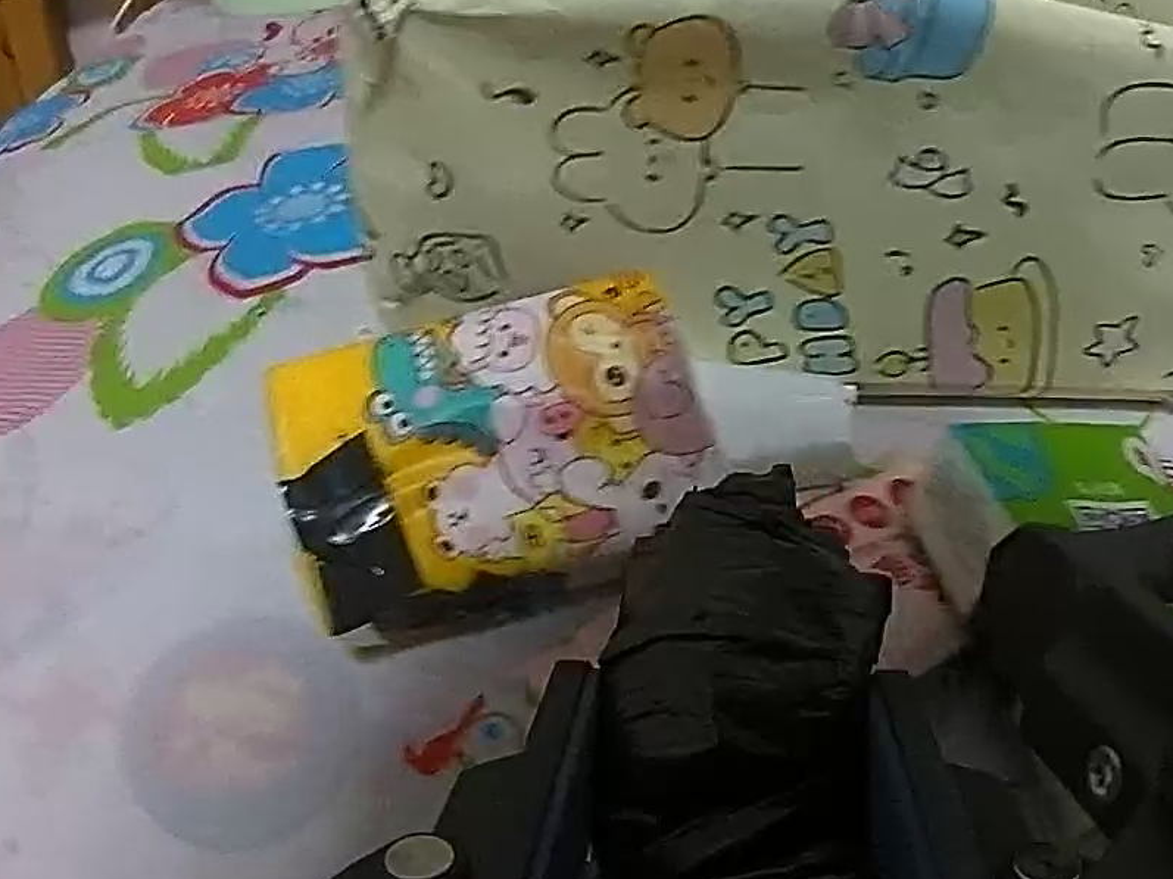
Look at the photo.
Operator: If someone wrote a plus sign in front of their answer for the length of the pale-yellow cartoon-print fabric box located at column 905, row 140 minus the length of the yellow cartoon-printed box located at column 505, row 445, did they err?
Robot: no
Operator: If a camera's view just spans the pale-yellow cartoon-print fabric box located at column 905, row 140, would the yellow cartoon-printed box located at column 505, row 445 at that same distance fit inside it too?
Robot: yes
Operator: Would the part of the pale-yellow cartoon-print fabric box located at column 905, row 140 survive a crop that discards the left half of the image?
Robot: yes
